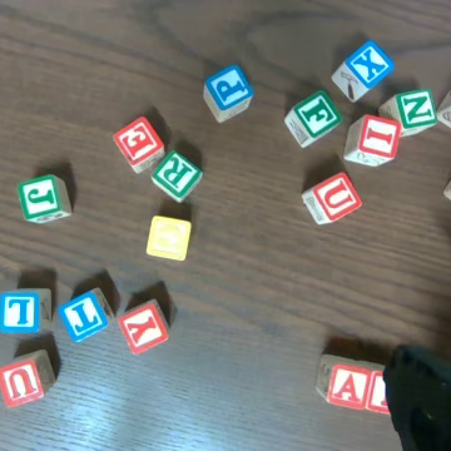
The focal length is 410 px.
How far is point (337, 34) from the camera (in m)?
0.353
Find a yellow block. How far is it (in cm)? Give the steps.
Position in the image: (171, 231)
Opposite edges: (165, 257), (173, 217)
Size in the image = √((173 - 165)² + (257 - 217)²) = 41 px
Physical size ≈ 3.1 cm
Distance = focal length × physical size / size in the image = 410 × 3.1 / 41 = 31.0 cm
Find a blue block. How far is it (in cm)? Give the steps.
Position in the image: (20, 302)
Opposite edges: (20, 292), (20, 332)
Size in the image = 332 - 292 = 40 px
Physical size ≈ 3.0 cm
Distance = focal length × physical size / size in the image = 410 × 3.0 / 40 = 30.8 cm
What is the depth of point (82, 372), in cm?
33.7
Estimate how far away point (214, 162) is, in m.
0.347
